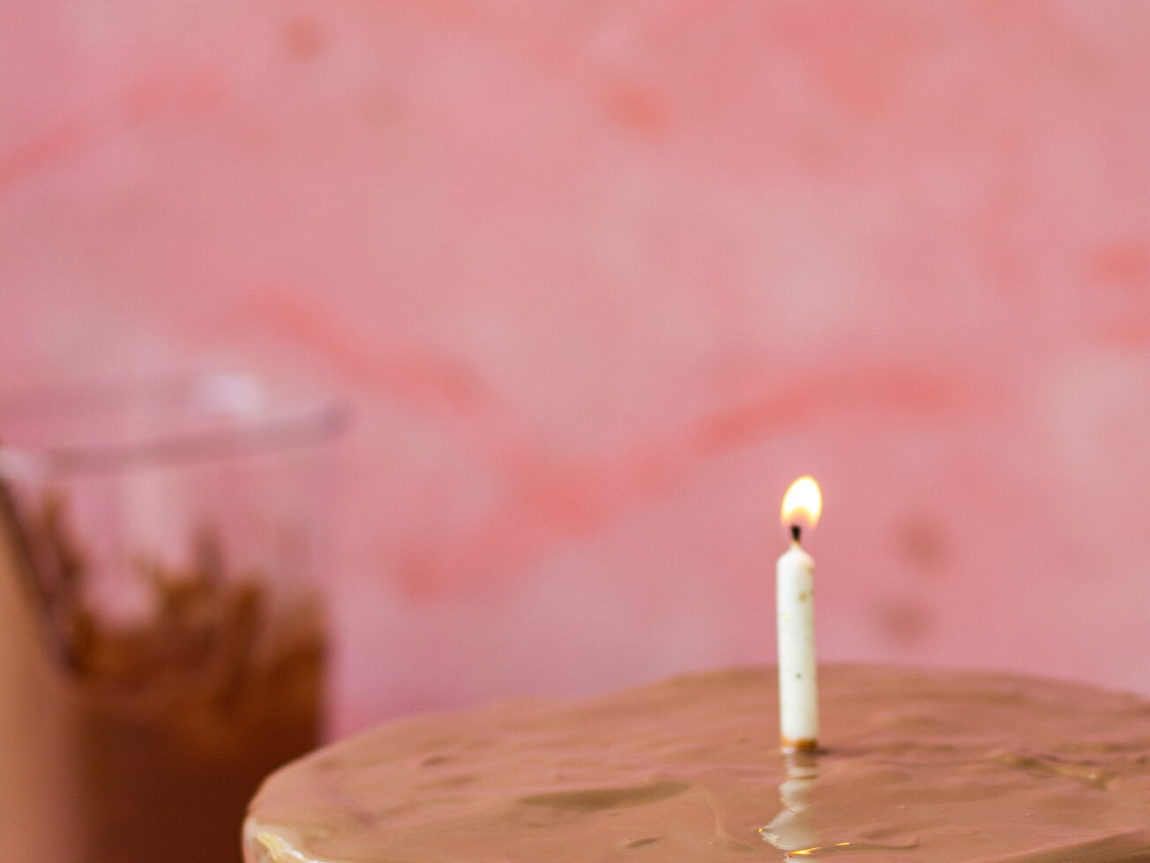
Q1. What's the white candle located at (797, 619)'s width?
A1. About 0.7 cm.

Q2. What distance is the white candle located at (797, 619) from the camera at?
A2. That's 75.8 cm.

